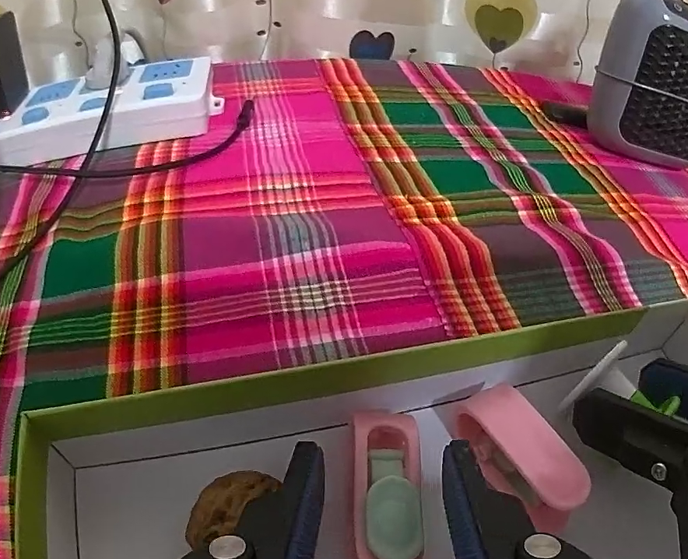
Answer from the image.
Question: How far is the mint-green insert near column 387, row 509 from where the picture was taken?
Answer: Depth: 10.8 centimetres.

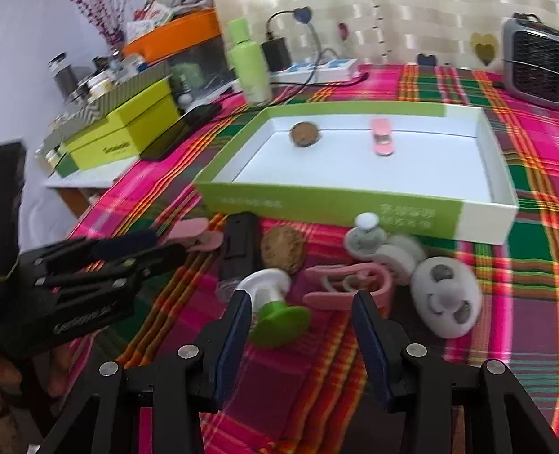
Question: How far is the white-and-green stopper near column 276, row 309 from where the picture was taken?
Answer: Depth: 13.4 centimetres.

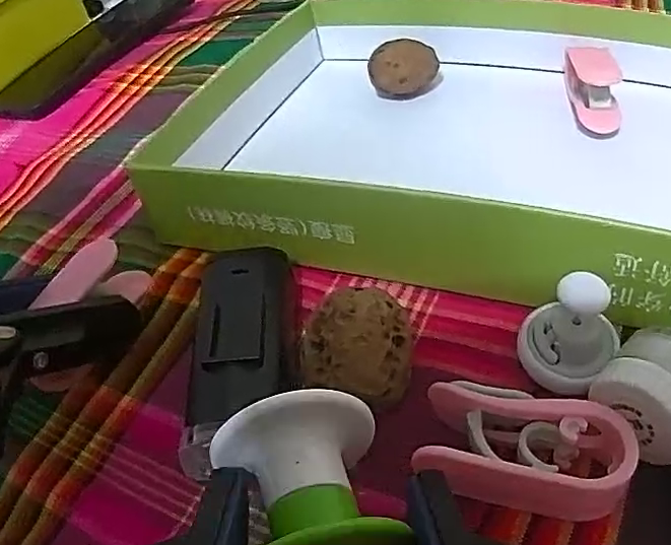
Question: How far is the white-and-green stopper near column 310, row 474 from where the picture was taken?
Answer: Depth: 10.9 centimetres.

